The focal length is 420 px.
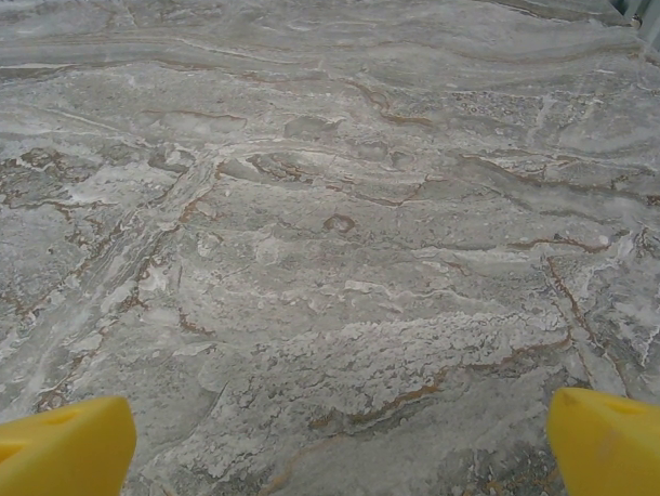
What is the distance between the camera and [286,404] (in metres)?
0.150

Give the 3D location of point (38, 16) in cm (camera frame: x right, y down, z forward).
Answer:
(-23.8, -18.9, 34.8)

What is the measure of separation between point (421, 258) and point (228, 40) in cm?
23.7

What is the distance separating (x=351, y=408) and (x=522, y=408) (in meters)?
0.060

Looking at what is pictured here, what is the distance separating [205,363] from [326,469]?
0.059 metres

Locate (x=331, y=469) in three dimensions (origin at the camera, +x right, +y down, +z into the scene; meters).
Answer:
(0.001, 0.072, 0.136)

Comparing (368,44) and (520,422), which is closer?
(520,422)

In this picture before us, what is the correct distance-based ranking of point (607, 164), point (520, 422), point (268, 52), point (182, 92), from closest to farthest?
1. point (520, 422)
2. point (607, 164)
3. point (182, 92)
4. point (268, 52)

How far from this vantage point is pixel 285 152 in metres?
0.235

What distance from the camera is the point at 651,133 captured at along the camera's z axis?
0.237 metres

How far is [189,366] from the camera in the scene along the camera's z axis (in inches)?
6.28

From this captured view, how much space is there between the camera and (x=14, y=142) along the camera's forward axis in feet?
0.810

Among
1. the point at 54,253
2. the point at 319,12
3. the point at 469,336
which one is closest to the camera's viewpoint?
the point at 469,336

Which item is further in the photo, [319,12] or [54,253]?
[319,12]

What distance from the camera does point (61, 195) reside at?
21.9 centimetres

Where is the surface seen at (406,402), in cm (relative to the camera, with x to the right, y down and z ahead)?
(2.7, 5.5, 14.8)

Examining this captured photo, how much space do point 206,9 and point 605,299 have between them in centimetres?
35.7

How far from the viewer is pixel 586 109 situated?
252 mm

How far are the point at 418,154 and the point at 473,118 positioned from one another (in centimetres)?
4.9

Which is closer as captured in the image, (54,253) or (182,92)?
(54,253)

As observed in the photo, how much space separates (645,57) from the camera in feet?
0.946

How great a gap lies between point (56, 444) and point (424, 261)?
0.484 feet

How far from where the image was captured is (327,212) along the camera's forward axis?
0.206 meters
